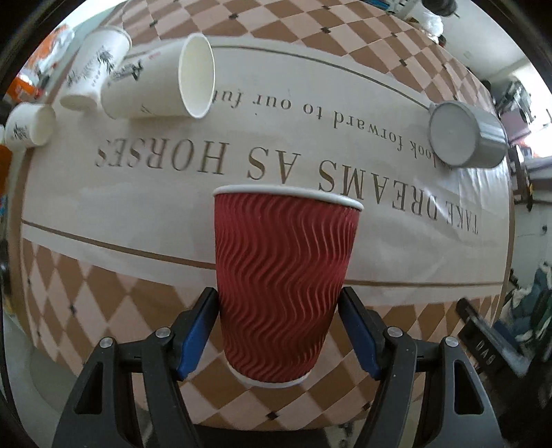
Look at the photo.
Q1. distance from camera to the red paper cup @ column 285, row 286?
A1. 8.4 centimeters

Q2. distance from camera to the table @ column 104, row 296?
A2. 15.0 centimeters

Q3. distance from camera to the spot at pixel column 346, row 121?
A3. 17.7 centimeters

